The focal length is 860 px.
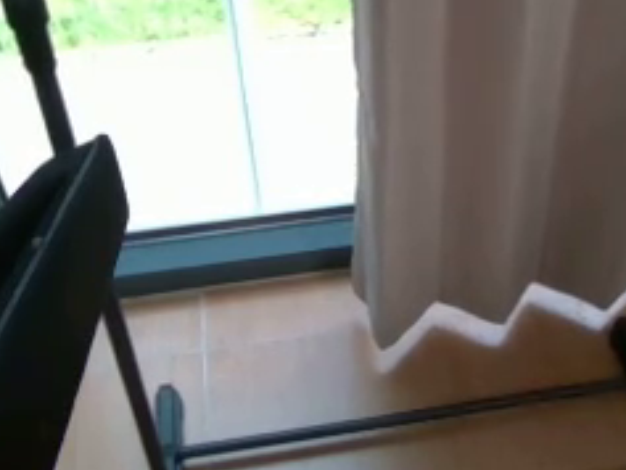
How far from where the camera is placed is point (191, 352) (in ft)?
4.825

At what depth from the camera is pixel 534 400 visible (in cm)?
136.6

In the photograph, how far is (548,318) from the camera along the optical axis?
4.867 feet

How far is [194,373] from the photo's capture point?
4.727ft

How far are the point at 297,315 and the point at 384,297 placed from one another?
23.3cm

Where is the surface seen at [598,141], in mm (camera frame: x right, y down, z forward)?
(411, -136, 1210)

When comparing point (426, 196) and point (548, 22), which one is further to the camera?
point (426, 196)

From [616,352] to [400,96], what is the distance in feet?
2.127

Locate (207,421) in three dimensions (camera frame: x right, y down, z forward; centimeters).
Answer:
(-16.2, 28.9, 137.9)

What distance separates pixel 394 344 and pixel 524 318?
0.245 metres

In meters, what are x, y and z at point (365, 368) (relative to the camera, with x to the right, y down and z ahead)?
(0.089, 0.218, 1.433)

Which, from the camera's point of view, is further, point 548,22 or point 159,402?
point 159,402

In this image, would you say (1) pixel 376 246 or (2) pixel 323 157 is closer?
(1) pixel 376 246

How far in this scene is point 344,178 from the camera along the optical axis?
1.551m

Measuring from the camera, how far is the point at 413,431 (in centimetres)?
135.0

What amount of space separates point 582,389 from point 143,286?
30.11 inches

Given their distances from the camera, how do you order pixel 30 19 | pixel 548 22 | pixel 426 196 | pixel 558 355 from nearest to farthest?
1. pixel 30 19
2. pixel 548 22
3. pixel 426 196
4. pixel 558 355

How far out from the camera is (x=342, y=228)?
1.568 meters

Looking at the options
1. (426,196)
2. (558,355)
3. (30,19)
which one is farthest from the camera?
(558,355)

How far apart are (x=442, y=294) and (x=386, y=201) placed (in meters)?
0.315

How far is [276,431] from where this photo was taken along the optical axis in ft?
4.441

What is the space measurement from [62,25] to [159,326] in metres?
0.532

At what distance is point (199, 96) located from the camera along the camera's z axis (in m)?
1.384
